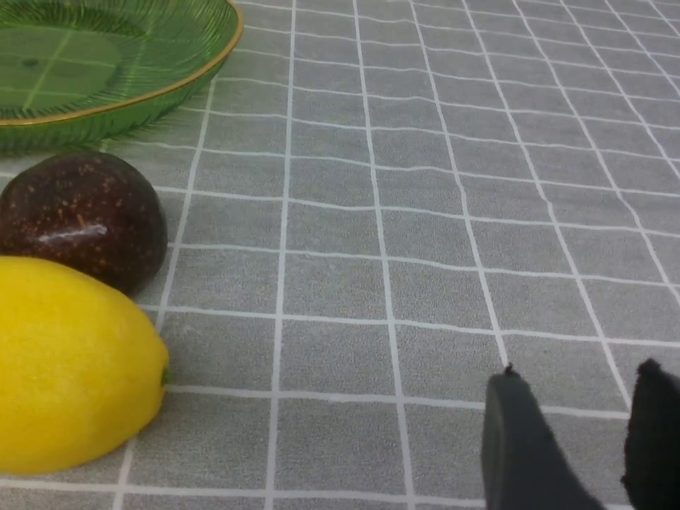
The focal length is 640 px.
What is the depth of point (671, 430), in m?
0.107
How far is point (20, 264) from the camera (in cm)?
20.4
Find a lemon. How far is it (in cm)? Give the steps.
Location: (13, 361)
Opposite edges: (16, 257), (16, 474)
Size in the image = 474 − 257 = 217 px
Physical size ≈ 6.6 cm
Depth = focal length × physical size / size in the image = 640 × 6.6 / 217 = 19.5 cm
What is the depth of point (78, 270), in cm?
23.2
